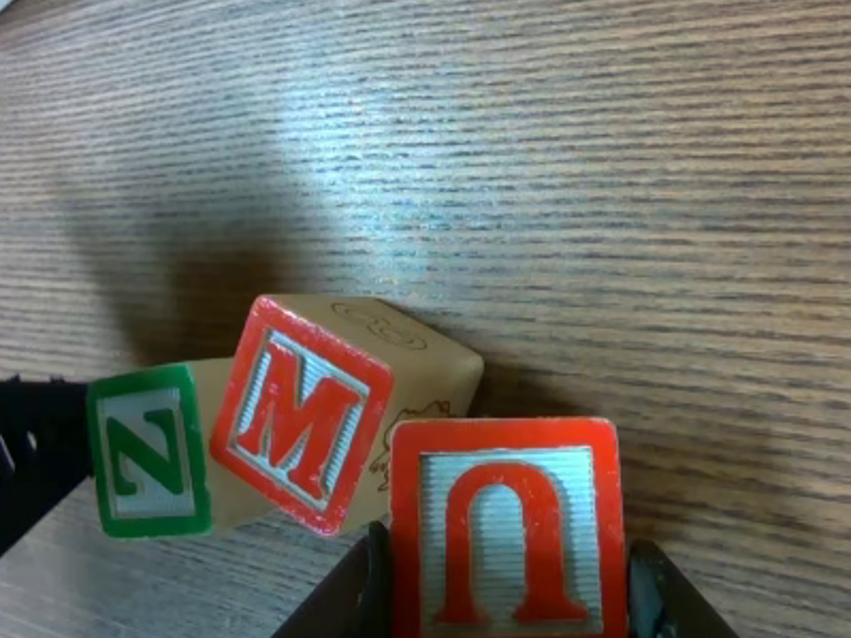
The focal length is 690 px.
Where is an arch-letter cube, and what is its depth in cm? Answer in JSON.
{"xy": [506, 491], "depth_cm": 8.9}
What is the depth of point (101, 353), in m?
0.174
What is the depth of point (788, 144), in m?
0.109
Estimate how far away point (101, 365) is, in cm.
17.4
